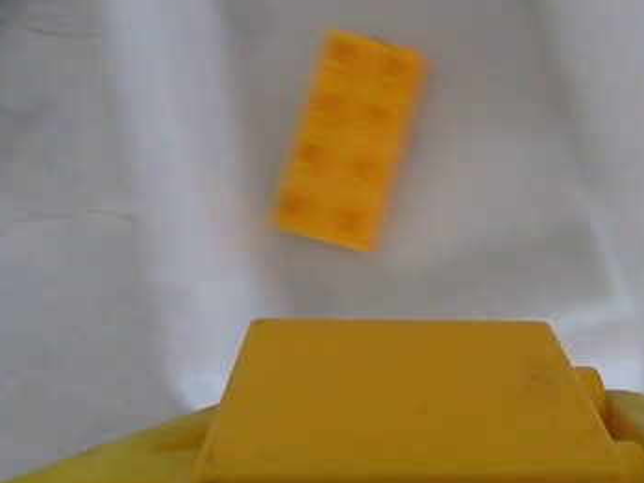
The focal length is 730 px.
Question: What depth does the camera see the chunky yellow plastic brick at 402,450 at? Round it. Say it as you would aloud.
Answer: six centimetres

Question: Between pixel 161,267 and pixel 280,378, what's closest to the camera?
Answer: pixel 280,378

Question: Say the depth of pixel 217,52. Round it. Say it as you would aloud.
Answer: twenty-three centimetres

